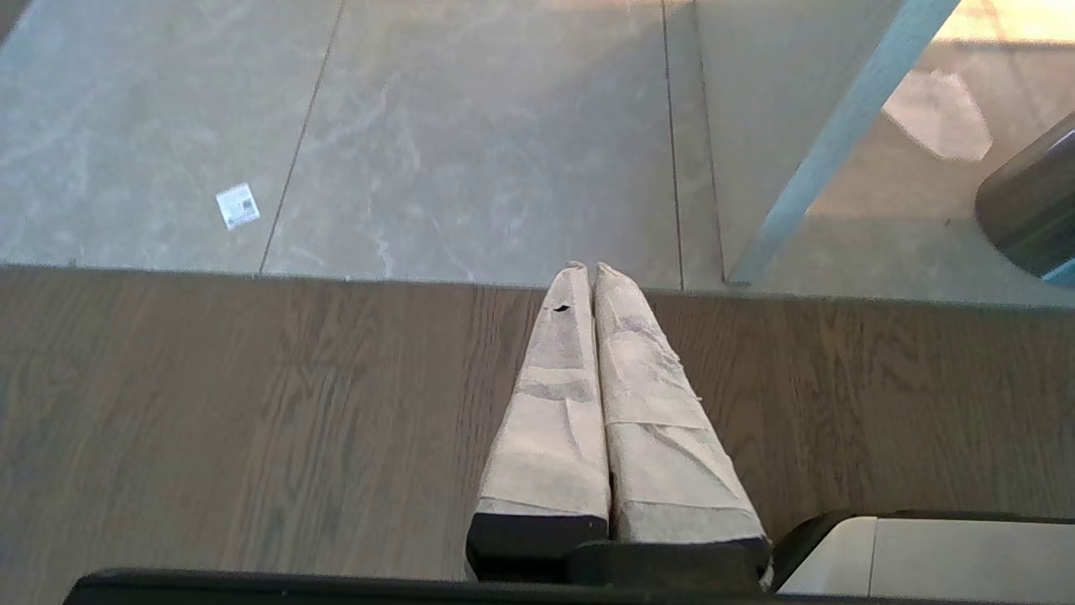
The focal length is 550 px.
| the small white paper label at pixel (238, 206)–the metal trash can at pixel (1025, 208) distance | 118.4 cm. |
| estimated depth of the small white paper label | 87.4 cm. |
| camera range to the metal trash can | 76.9 cm. |
